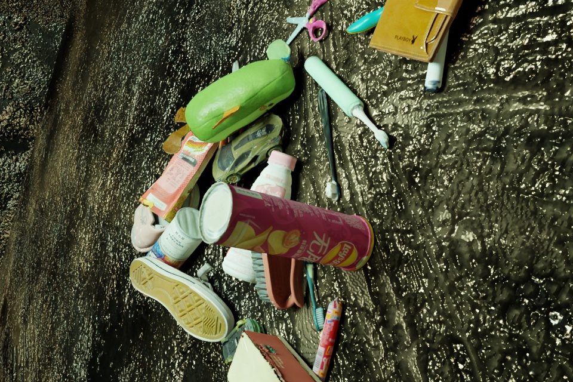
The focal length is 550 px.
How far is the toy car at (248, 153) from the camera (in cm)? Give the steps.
Edges: (212, 176), (283, 123)
True size across the line of sight ≈ 14.4 cm
Apparent size = √((283 - 212)² + (176 - 123)²) = 89 px
Depth = focal length · true size / apparent size = 550 · 14.4 / 89 = 89.0 cm
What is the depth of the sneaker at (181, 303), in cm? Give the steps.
Edges: (135, 258), (227, 335)
True size across the line of sight ≈ 20.8 cm
Apparent size = √((227 - 135)² + (335 - 258)²) = 120 px
Depth = focal length · true size / apparent size = 550 · 20.8 / 120 = 95.3 cm
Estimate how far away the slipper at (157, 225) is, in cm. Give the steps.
Edges: (131, 244), (198, 186)
True size across the line of sight ≈ 18.7 cm
Apparent size = √((198 - 131)² + (244 - 186)²) = 89 px
Depth = focal length · true size / apparent size = 550 · 18.7 / 89 = 115.6 cm
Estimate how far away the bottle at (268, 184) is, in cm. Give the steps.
Edges: (287, 154), (236, 278)
True size across the line of sight ≈ 20.3 cm
Apparent size = √((287 - 236)² + (278 - 154)²) = 134 px
Depth = focal length · true size / apparent size = 550 · 20.3 / 134 = 83.3 cm
